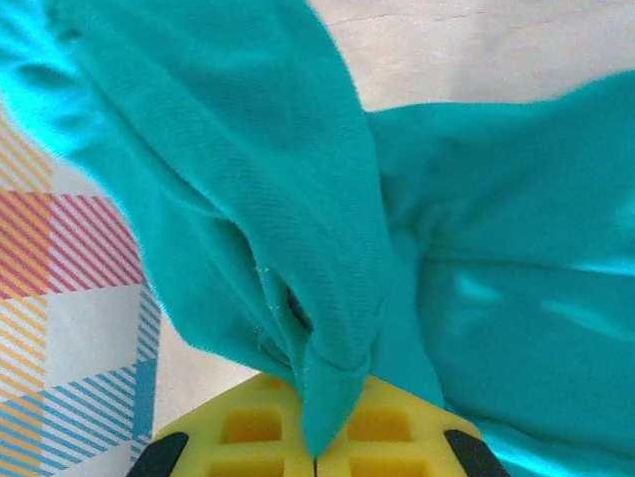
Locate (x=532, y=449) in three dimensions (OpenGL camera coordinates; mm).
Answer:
(96, -94, -174)

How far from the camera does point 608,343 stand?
0.16 meters

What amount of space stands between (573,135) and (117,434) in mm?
465

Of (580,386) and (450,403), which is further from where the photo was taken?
(450,403)

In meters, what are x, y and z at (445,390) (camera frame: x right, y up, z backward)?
(0.064, -0.076, -0.195)

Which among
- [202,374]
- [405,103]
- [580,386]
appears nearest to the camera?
[580,386]

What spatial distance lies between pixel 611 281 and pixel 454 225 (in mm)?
67

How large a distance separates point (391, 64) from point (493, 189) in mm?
95

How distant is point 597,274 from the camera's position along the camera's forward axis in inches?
6.50

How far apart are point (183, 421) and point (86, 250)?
1.123ft

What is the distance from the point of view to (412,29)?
0.709 feet

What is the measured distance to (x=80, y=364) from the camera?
360 mm

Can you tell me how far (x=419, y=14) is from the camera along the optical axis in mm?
213

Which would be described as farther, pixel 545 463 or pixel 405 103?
pixel 405 103

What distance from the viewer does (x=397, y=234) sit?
0.21 metres

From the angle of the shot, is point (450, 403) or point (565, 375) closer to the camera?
point (565, 375)

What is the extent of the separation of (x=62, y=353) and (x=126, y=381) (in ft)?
0.26

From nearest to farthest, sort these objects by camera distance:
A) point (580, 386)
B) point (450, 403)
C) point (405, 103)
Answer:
point (580, 386)
point (450, 403)
point (405, 103)

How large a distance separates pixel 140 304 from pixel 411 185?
321mm

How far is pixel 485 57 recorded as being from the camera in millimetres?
194

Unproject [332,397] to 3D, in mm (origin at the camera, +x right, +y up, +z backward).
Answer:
(2, -25, -61)

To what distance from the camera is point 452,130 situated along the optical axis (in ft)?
0.61

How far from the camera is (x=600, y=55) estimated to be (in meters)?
0.17
